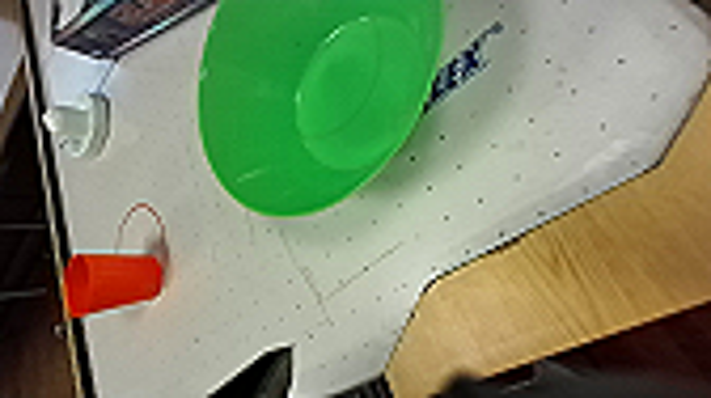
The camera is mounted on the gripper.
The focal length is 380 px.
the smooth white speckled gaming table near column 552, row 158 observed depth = 8.8 inches
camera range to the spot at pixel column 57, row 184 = 27.1 inches
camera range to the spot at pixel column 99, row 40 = 20.4 inches
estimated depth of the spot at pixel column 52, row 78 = 29.5 inches
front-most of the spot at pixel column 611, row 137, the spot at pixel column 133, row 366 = the spot at pixel column 611, row 137
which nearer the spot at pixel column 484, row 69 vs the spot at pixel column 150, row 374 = the spot at pixel column 484, row 69
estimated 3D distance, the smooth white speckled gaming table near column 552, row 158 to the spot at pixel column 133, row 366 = 21.6 inches
